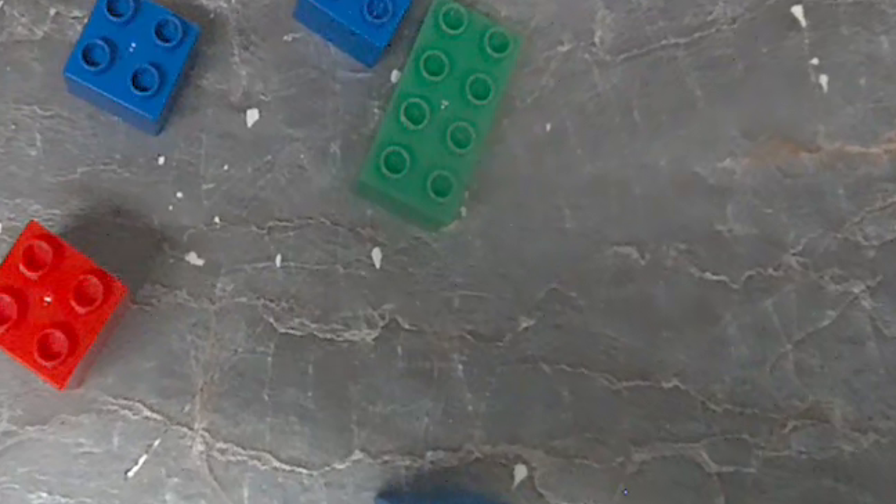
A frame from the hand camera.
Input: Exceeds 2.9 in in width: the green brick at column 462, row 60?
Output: no
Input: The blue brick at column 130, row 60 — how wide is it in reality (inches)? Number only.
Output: 1.3
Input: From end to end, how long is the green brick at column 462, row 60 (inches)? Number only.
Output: 2.6
